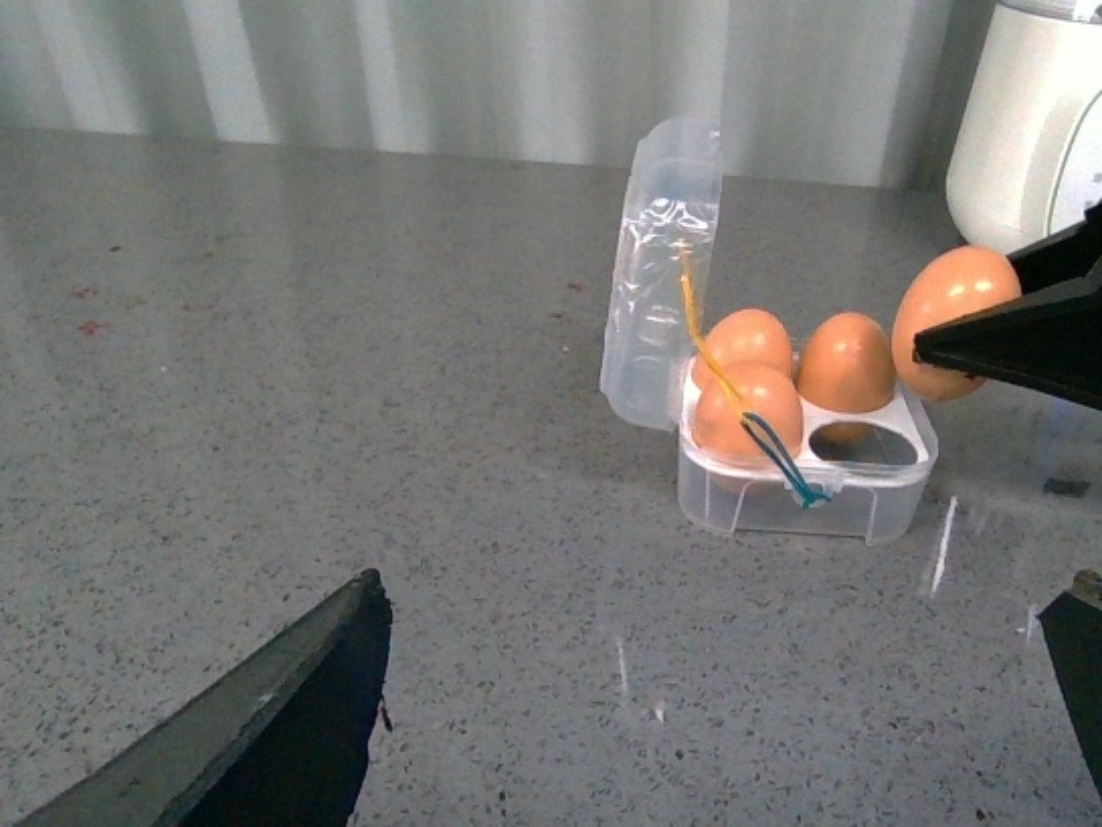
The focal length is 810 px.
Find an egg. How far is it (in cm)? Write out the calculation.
Location: (765, 389)
Edges: (697, 408), (802, 415)
Size in the image = sqrt((802 - 697)**2 + (415 - 408)**2) = 105 px
Physical size ~ 3.9 cm
Distance from the camera = focal length * physical size / size in the image = 810 * 3.9 / 105 = 30.1 cm
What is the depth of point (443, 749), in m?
0.232
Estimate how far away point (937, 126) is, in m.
0.729
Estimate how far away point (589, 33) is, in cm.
70.6
